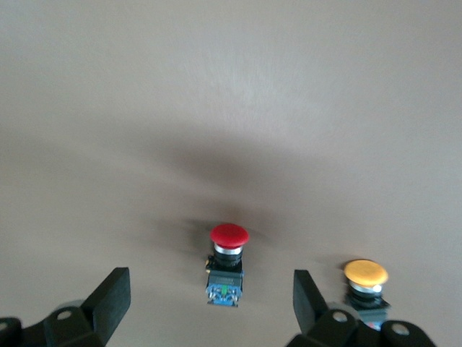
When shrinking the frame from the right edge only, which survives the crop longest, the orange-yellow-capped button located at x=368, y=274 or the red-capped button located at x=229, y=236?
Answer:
The red-capped button.
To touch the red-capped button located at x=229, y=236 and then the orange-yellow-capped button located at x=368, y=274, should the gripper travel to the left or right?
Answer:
Right.
